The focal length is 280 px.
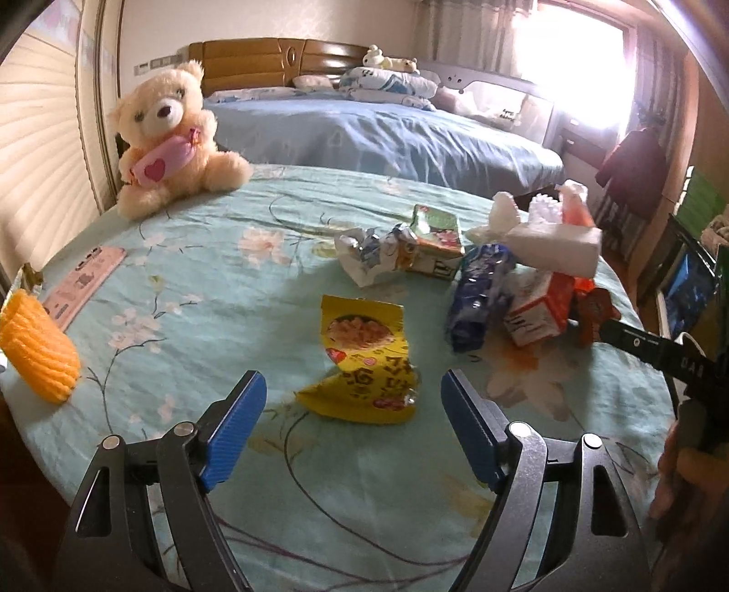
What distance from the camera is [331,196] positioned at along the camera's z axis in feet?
1.13

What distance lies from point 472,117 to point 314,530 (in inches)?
93.60

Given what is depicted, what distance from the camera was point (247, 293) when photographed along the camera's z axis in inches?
8.17

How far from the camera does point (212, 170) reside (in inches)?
12.68

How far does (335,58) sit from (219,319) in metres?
2.85

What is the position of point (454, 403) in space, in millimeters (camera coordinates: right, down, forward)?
(39, 39, 96)

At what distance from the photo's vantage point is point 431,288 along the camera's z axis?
0.757ft

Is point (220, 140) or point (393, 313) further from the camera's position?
point (220, 140)

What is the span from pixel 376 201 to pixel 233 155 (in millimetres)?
210

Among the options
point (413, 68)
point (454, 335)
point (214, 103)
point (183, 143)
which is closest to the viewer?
point (454, 335)

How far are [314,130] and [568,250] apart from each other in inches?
20.69

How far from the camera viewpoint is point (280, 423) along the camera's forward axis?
138 millimetres

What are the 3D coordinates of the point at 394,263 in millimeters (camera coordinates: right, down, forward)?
(31, -26, 201)

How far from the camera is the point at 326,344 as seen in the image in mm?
140

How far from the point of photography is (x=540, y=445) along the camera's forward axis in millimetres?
58

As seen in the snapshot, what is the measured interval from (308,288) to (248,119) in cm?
84.3

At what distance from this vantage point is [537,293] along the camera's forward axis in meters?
0.17

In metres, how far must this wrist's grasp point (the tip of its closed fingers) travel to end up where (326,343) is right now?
0.02

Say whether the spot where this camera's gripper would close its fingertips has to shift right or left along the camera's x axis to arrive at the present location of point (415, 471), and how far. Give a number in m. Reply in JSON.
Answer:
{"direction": "right", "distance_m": 0.033}

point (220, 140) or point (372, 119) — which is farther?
point (220, 140)

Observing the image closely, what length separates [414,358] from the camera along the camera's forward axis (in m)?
0.18

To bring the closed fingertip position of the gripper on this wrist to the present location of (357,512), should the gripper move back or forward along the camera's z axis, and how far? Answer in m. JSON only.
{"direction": "back", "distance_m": 0.024}

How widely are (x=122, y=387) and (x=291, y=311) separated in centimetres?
13.5

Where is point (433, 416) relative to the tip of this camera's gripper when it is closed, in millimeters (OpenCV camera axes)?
(48, 33, 18)

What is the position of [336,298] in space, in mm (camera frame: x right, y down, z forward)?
(-8, 0, 152)

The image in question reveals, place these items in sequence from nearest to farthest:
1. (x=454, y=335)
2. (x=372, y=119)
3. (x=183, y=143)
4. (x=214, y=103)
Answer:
1. (x=454, y=335)
2. (x=183, y=143)
3. (x=372, y=119)
4. (x=214, y=103)

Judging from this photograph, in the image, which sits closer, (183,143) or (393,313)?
(393,313)
